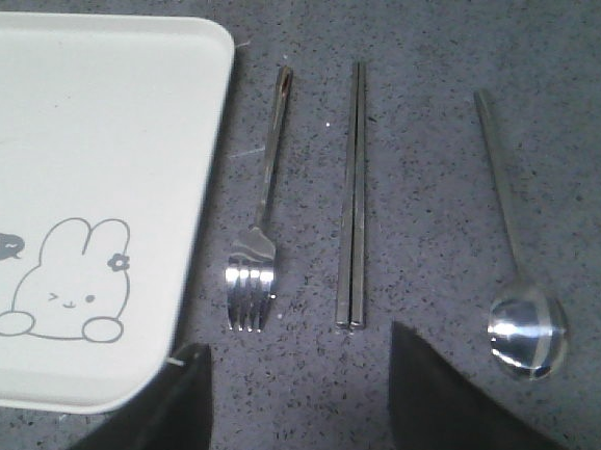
the fork at x=259, y=222 ahead of fingertips along the gripper's pointing direction (centimeters) = 16.8
measured depth of the spoon at x=528, y=327 (centimeters) = 24.6
the fork at x=259, y=222 lateral side vs the fingertips = left
